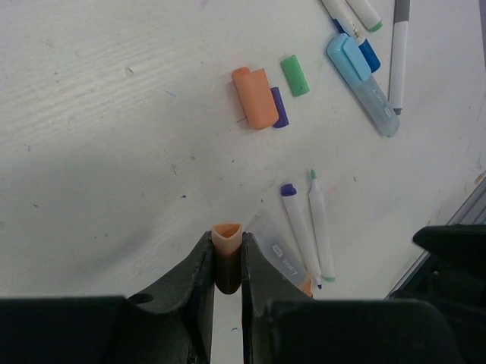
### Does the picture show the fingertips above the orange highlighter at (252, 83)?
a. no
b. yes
a. no

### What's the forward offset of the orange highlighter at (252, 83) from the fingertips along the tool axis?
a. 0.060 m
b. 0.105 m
b. 0.105 m

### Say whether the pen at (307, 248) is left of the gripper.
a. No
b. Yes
a. No

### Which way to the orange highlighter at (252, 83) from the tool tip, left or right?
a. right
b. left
a. right

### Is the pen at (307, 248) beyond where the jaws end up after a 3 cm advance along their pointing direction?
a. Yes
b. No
a. Yes

